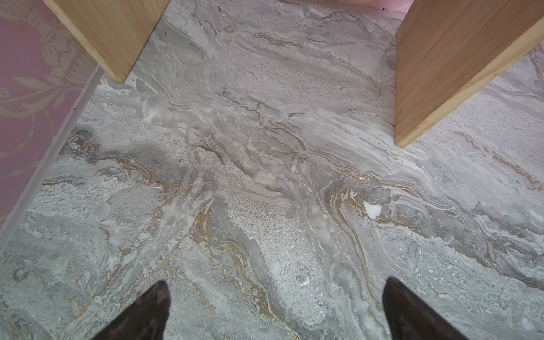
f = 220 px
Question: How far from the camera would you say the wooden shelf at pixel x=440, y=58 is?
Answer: Approximately 21.7 cm.

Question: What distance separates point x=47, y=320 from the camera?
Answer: Approximately 21.5 cm.

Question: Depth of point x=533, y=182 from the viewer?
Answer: Its depth is about 26.7 cm.

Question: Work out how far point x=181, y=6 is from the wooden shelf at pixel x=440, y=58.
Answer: Approximately 38.0 cm.

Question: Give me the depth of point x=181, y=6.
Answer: I'd estimate 35.9 cm.

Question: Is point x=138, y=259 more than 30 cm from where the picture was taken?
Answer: no

